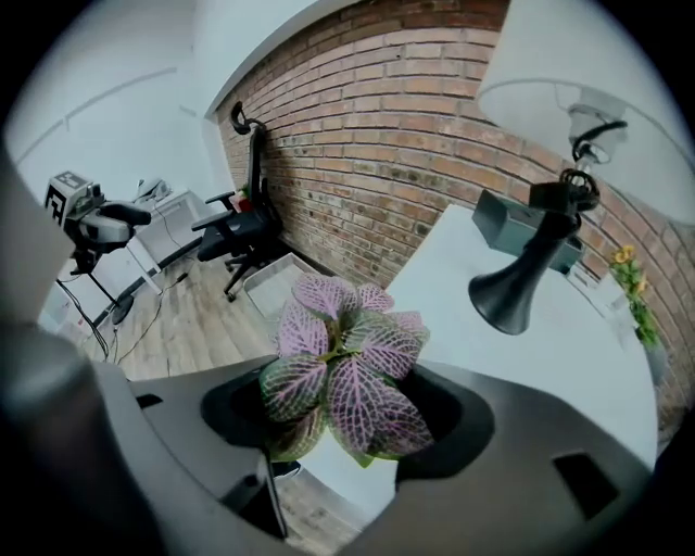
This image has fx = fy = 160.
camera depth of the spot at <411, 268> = 224 millimeters.
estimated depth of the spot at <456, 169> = 388 millimeters.
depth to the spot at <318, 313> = 91 millimeters.
